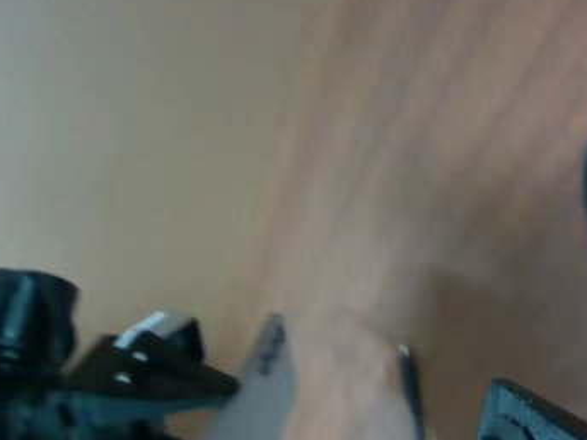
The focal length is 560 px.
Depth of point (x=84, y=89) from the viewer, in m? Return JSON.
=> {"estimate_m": 0.609}
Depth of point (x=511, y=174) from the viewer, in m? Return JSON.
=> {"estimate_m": 0.291}
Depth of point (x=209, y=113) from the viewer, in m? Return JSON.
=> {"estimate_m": 0.661}
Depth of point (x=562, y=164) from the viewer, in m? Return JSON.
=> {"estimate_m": 0.260}
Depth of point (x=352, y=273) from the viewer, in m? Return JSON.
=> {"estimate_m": 0.469}
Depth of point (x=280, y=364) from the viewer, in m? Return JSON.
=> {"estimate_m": 0.357}
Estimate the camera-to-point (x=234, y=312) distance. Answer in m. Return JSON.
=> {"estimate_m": 0.917}
